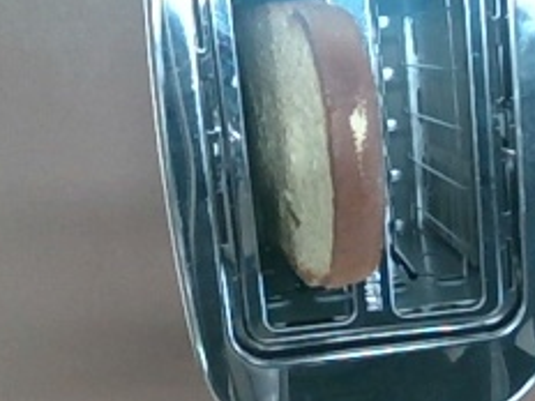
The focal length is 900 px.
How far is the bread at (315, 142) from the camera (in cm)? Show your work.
Real size: about 10.1 cm
Edges: (302, 1), (330, 286)
Size in the image = sqrt((330 - 302)^2 + (286 - 1)^2) = 286 px
Distance from the camera = focal length * real size / size in the image = 900 * 10.1 / 286 = 31.8 cm
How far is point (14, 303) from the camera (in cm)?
54.1
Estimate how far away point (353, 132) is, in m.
0.291
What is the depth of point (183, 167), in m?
0.350
